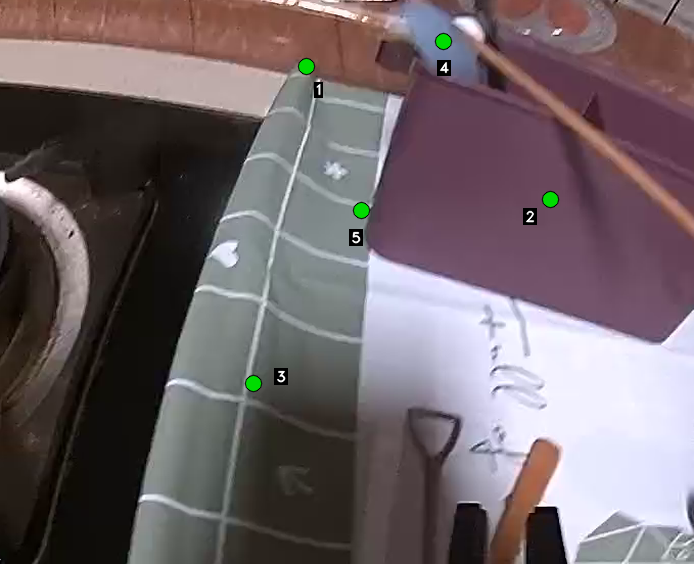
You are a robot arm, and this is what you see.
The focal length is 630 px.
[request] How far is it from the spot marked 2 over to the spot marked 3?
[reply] 15.1 centimeters.
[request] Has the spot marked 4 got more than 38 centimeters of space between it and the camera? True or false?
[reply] False.
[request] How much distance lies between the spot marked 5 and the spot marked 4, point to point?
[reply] 11.8 centimeters.
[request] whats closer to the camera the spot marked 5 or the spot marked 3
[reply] The spot marked 3.
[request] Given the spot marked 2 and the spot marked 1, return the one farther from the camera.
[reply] The spot marked 1.
